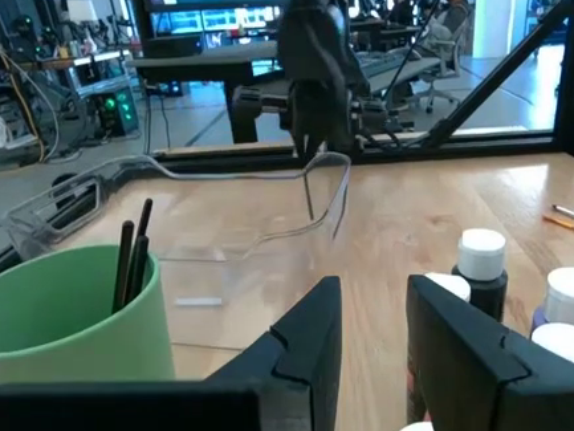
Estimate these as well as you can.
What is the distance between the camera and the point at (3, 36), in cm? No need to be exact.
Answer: 398
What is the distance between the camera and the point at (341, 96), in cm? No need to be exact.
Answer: 41
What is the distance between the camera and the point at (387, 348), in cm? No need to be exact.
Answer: 32
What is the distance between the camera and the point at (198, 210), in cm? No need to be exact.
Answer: 60
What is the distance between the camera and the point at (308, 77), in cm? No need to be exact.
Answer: 40
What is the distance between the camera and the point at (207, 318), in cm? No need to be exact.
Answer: 38
